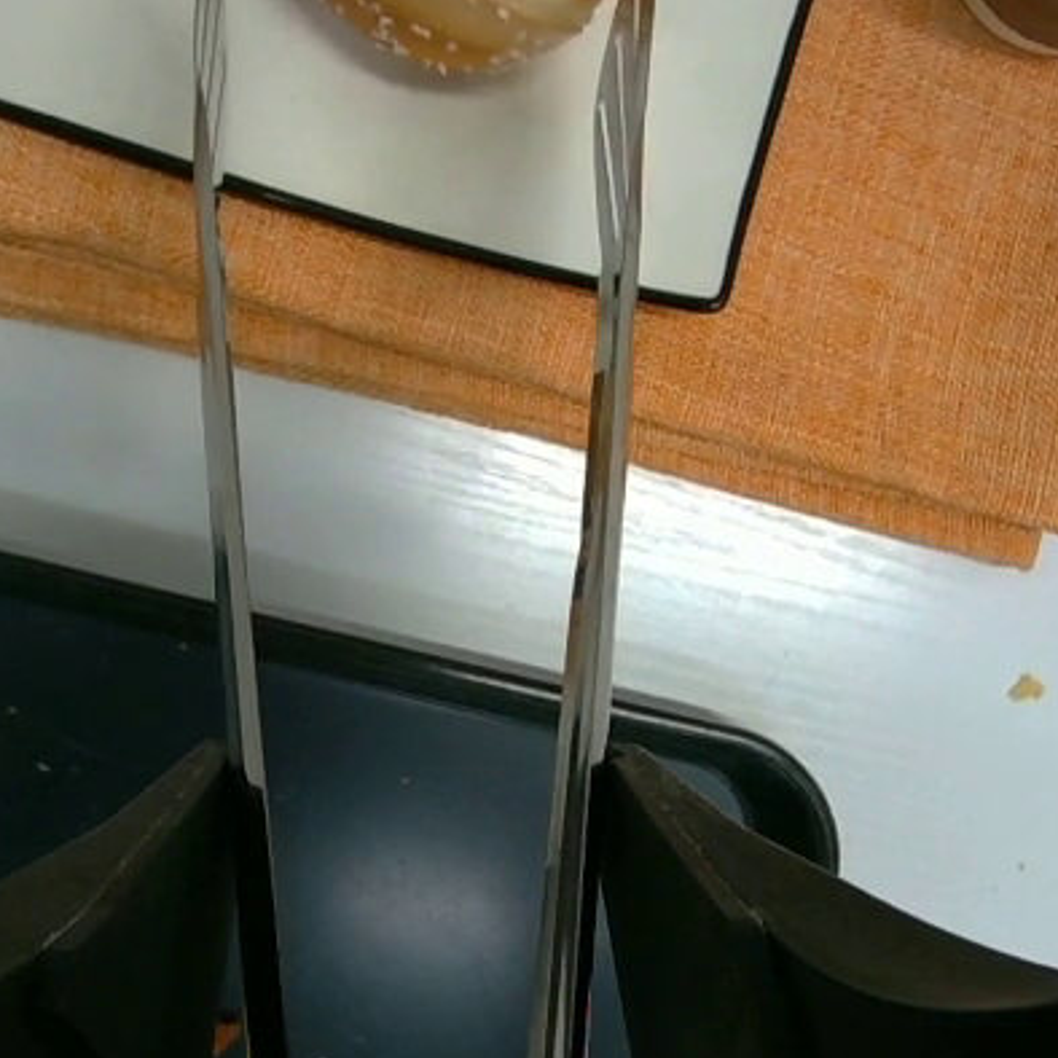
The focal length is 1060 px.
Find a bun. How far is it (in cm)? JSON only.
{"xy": [463, 14], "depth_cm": 21.0}
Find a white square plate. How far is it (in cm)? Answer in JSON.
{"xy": [63, 41], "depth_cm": 23.1}
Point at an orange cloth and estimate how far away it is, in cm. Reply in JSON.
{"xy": [911, 369], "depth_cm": 26.2}
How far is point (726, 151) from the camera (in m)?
0.240
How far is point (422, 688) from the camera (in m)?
0.277
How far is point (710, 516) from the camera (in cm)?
27.9
